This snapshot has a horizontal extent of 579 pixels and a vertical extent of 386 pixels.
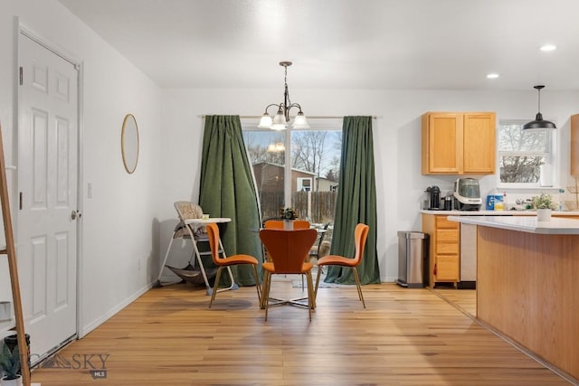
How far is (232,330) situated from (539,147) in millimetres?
4862

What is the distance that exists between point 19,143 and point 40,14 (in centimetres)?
93

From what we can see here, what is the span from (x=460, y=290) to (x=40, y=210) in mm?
4672

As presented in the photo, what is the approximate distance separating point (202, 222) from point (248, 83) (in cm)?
183

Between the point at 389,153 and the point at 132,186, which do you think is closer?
the point at 132,186

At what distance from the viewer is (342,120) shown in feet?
21.4

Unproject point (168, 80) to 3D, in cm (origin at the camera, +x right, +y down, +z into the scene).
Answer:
(-145, -136, 597)

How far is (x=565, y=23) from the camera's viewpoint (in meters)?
3.92

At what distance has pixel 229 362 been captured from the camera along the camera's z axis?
3.33 meters

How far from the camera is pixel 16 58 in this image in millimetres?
2961

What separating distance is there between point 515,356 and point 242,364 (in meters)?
1.90

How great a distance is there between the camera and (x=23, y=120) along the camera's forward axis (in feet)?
9.98

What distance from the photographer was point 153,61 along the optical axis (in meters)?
5.12

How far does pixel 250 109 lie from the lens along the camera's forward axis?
646 centimetres

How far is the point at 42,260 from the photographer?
3307mm

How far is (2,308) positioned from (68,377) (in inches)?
36.6

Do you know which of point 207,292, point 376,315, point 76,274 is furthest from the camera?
point 207,292

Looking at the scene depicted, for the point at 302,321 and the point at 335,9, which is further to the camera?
the point at 302,321

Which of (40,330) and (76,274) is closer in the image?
(40,330)

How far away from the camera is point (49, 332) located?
3.41 m

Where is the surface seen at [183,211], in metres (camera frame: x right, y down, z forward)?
(-1.26, 0.23, 5.89)

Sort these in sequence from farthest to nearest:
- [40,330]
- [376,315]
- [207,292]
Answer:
[207,292], [376,315], [40,330]

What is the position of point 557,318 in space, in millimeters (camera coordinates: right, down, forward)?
(1732, 812, 3201)
